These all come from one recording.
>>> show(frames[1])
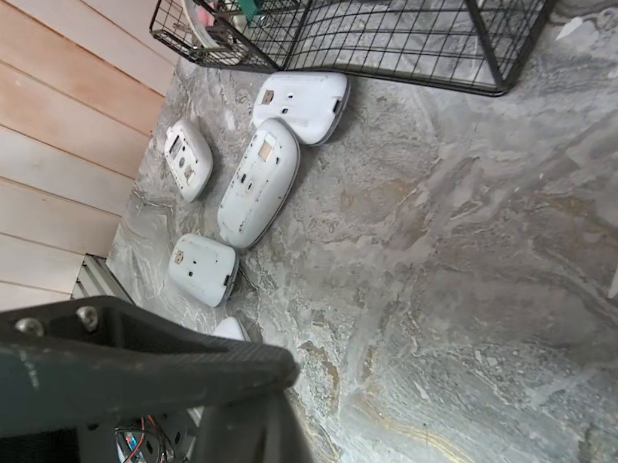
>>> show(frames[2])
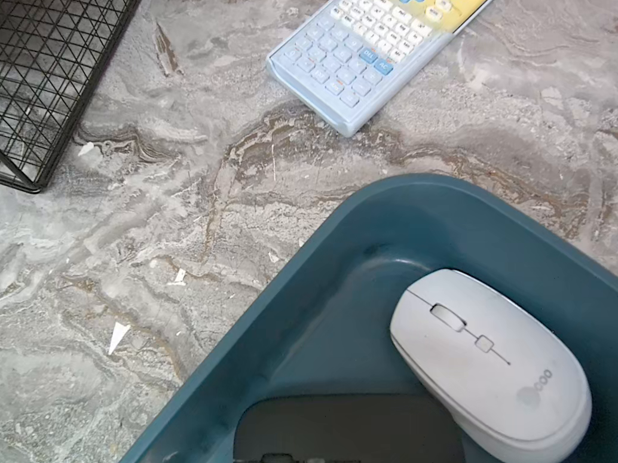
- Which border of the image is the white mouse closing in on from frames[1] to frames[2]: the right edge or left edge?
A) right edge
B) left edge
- A)
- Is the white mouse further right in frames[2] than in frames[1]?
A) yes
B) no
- A)
